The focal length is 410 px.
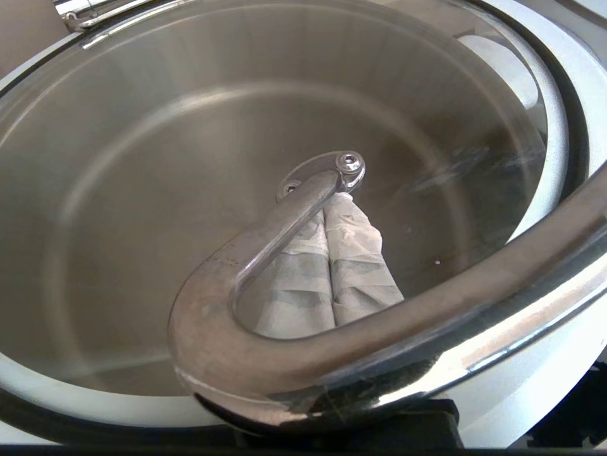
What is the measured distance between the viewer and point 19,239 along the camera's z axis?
23.4 centimetres

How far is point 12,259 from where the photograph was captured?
225 mm

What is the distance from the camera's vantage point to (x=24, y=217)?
0.242 m

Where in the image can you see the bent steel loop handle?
(262, 254)

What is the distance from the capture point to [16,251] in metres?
0.229
